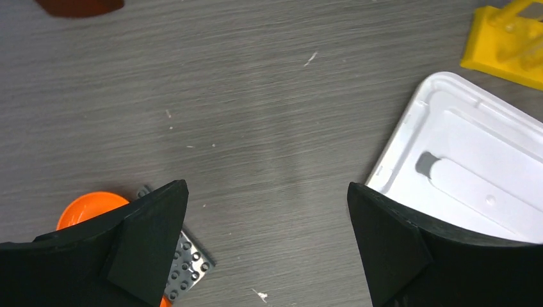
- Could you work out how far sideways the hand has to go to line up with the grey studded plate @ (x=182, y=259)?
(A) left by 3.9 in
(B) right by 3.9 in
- A
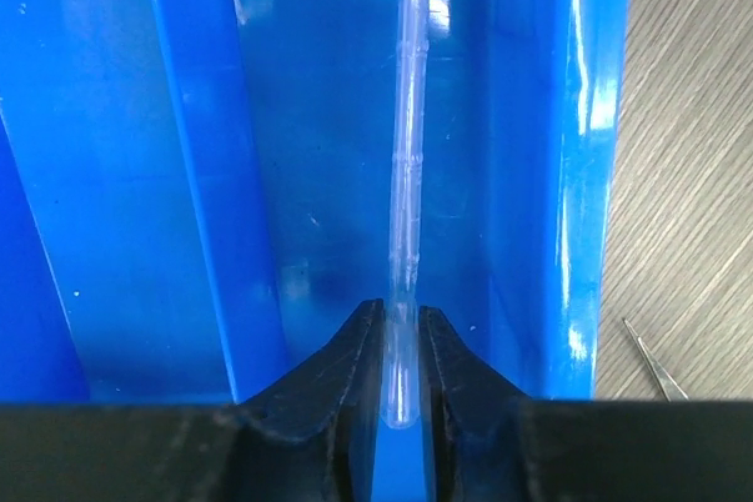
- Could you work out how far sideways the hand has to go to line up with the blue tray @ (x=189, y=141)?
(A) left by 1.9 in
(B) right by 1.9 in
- A
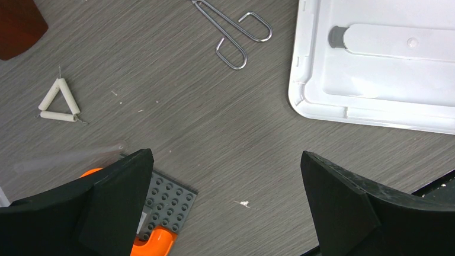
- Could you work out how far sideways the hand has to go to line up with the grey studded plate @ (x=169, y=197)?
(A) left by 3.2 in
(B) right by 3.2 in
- A
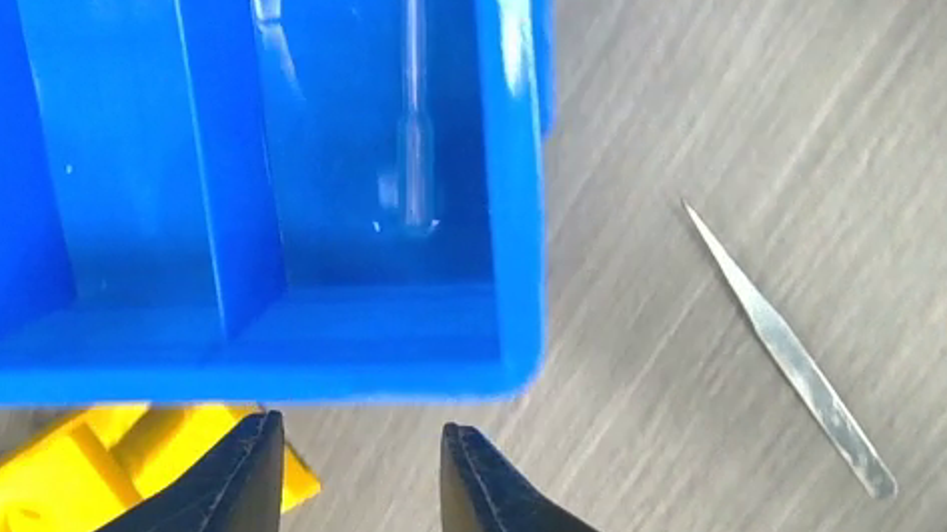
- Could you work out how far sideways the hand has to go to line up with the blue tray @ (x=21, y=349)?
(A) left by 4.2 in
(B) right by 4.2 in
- A
